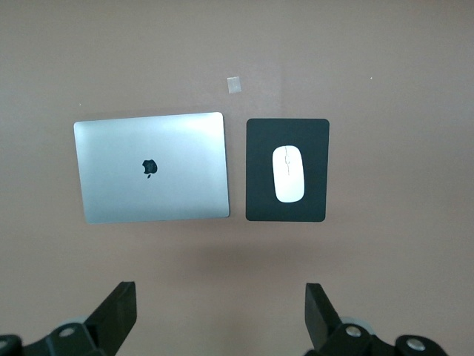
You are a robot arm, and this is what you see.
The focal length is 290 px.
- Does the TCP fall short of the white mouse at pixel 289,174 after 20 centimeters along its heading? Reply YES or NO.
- YES.
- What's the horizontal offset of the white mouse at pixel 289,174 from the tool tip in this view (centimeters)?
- Right by 10.9 centimeters.
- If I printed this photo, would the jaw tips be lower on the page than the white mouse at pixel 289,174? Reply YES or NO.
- YES.
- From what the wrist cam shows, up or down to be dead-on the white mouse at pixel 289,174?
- Up.
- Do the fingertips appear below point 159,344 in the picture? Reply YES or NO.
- NO.
